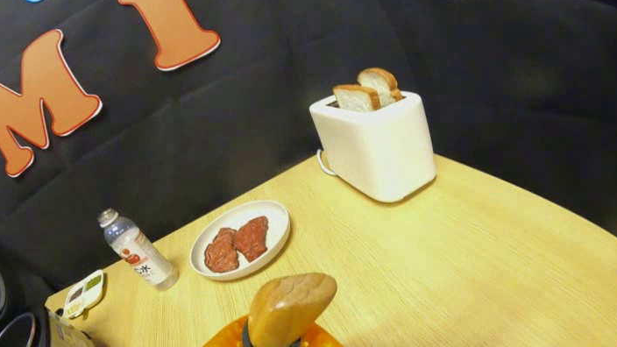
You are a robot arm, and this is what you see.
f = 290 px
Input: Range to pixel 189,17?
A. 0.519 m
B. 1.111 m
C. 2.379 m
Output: A
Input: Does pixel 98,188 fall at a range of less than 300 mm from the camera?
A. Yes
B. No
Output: B
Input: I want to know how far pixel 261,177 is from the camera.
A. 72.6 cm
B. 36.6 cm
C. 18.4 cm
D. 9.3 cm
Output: A
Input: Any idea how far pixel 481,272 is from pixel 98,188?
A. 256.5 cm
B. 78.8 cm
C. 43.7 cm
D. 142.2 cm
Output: B
